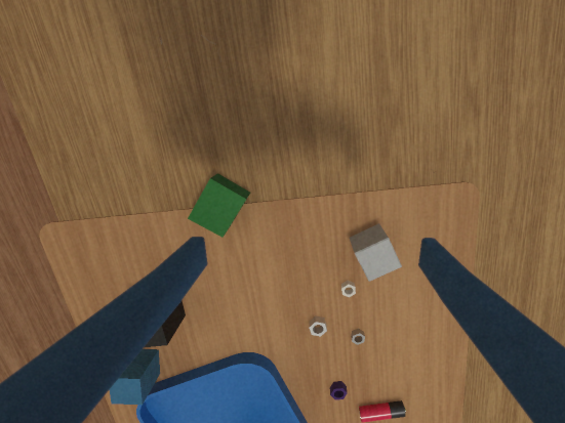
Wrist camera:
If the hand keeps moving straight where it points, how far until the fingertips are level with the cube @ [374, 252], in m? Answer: 0.087
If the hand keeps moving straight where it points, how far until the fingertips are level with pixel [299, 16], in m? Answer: 0.121
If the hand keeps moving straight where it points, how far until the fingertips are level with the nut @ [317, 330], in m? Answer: 0.110
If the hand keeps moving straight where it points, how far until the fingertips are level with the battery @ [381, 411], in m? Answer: 0.104
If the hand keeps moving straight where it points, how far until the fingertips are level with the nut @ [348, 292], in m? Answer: 0.113
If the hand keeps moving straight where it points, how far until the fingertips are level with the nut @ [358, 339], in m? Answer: 0.113
